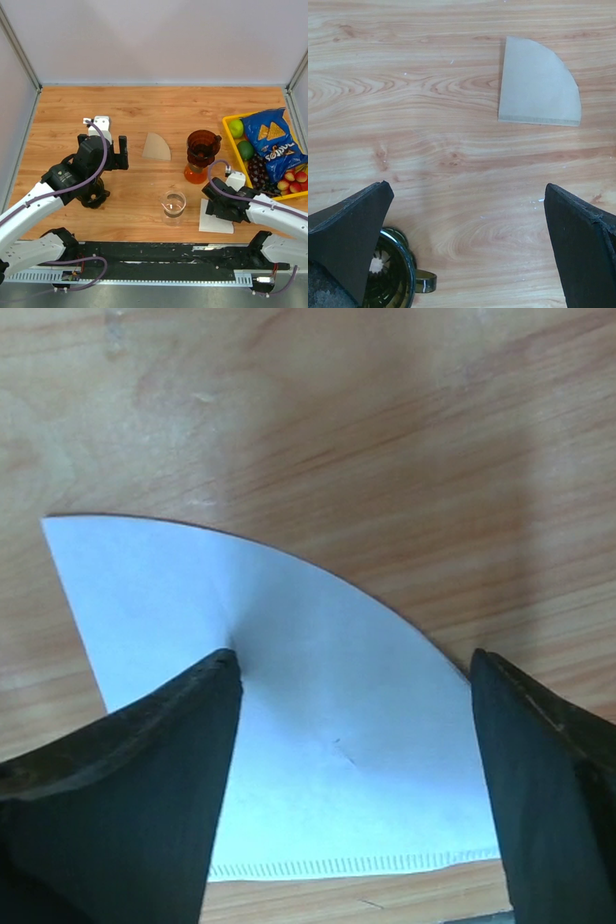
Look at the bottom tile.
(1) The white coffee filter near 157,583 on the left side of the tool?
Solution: yes
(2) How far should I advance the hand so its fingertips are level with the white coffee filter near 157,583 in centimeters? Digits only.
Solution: 1.1
